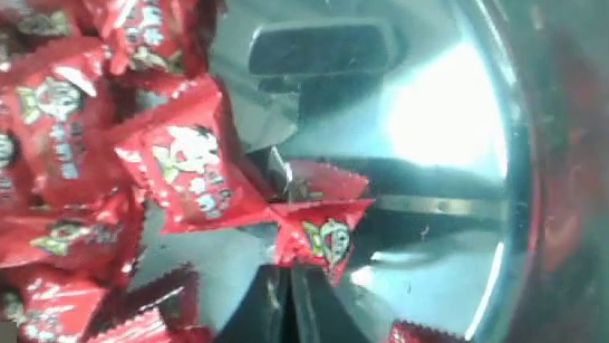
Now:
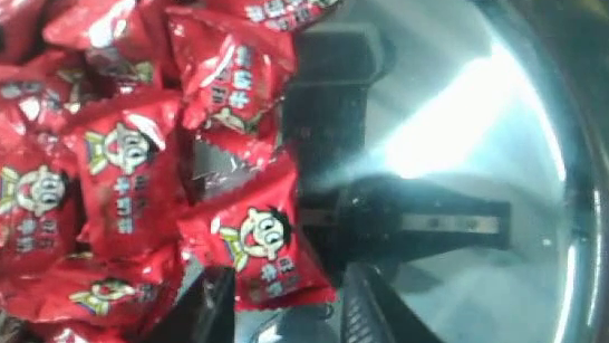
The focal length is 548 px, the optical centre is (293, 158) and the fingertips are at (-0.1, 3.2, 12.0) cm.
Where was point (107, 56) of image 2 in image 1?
[15, 8]
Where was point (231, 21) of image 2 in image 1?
out of view
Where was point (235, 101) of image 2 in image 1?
[150, 38]
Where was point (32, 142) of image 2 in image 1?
out of view
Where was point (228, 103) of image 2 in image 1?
[143, 41]
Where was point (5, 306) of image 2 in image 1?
out of view
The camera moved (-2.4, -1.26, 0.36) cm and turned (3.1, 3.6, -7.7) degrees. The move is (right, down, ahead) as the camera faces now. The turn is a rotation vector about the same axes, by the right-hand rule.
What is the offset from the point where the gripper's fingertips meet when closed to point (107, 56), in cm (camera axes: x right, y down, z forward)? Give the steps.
In image 1: (15, 8)
Lens distortion: small
Without the rotation = (15, 8) rotated by (-3.1, -3.6, 7.7) degrees = (-4, -4)
Disparity in x = -4 - 107 = -111 px
Pixels from centre = -4 - 293 = -297 px
Depth = (focal length * move right - pixels from centre * move ahead) / disparity = (548 * (-2.4) - (-297) * 0.36) / (-111) = (-1315.2 - (-106.92)) / (-111) = -1208.28 / (-111) = 10.9 cm
Right of the camera = (x - centre x) * depth / focal length = (107 - 293) * 10.9 / 548 = -3.7 cm
Down from the camera = (y - centre y) * depth / focal length = (56 - 158) * 10.9 / 548 = -2.0 cm
Offset = (right, down, depth) - fingertips = (-3.7, -2.0, 10.9) - (-0.1, 3.2, 12.0) = (-3.6, -5.2, -1.1) cm
If I closed now, would that point be between the fingertips? no
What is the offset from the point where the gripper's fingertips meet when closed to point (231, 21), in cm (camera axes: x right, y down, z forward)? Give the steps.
In image 1: out of view, so can't triangulate
Depth by eye ~ 11.5 cm
Right of the camera = (x - centre x) * depth / focal length = (231 - 293) * 11.5 / 548 = -1.3 cm
Down from the camera = (y - centre y) * depth / focal length = (21 - 158) * 11.5 / 548 = -2.9 cm
Offset = (right, down, depth) - fingertips = (-1.3, -2.9, 11.5) - (-0.1, 3.2, 12.0) = (-1.2, -6.1, -0.5) cm
If I closed now, would that point be between the fingertips? no
